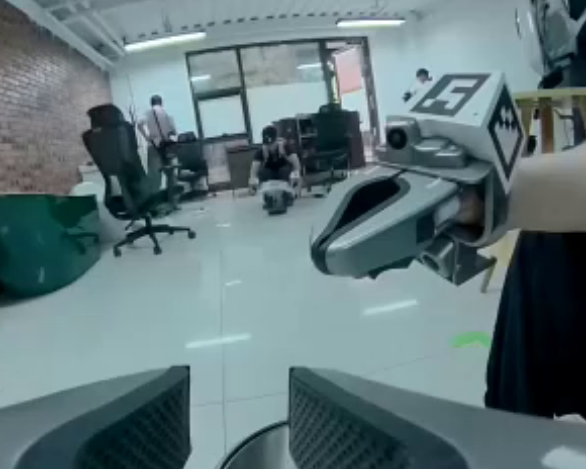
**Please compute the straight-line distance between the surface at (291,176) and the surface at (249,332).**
~2.469 m

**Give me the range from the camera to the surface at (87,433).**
The surface at (87,433) sits about 0.050 m away.

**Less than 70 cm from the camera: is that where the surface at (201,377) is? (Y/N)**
N

